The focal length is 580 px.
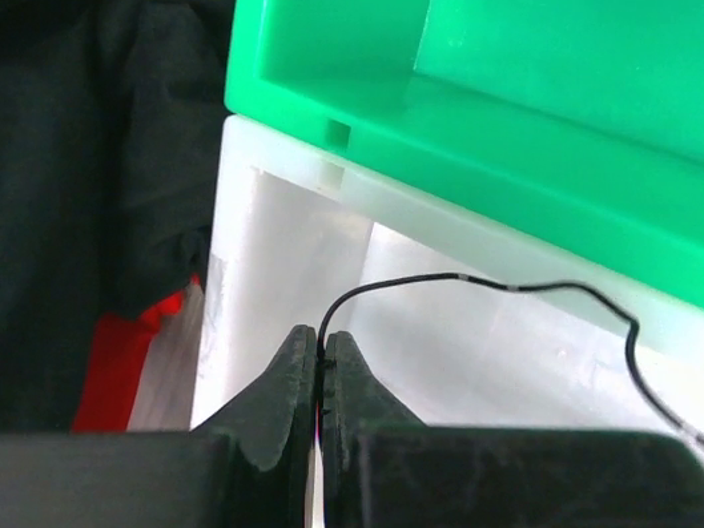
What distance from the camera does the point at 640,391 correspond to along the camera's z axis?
0.178 m

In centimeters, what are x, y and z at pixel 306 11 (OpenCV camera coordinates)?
(-1.1, -6.0, 13.7)

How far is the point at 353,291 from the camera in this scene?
230mm

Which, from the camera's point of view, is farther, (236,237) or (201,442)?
(236,237)

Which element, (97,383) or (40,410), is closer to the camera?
(40,410)

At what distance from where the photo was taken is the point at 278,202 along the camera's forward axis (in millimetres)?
161

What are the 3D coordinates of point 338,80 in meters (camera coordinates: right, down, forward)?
(-0.004, -0.048, 0.151)

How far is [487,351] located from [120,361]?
0.191 meters

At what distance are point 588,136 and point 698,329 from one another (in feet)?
0.245

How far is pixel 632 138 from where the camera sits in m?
0.163

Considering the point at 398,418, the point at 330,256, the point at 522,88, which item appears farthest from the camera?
the point at 330,256

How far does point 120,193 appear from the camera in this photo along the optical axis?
0.747ft

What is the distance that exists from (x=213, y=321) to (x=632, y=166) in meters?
0.118

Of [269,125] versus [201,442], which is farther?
[269,125]

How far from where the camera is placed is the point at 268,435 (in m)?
0.080

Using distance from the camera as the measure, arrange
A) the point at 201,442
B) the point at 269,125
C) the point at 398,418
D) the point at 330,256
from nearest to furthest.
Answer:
the point at 201,442 → the point at 398,418 → the point at 269,125 → the point at 330,256

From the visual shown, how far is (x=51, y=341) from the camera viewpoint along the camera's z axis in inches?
7.72

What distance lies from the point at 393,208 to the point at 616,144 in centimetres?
7.2

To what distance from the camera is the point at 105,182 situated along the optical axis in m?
0.222

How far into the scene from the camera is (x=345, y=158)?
0.129m

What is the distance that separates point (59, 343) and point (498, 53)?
177 mm

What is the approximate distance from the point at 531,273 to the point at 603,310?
14mm

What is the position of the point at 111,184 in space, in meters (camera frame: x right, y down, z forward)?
(-0.096, -0.032, 0.225)
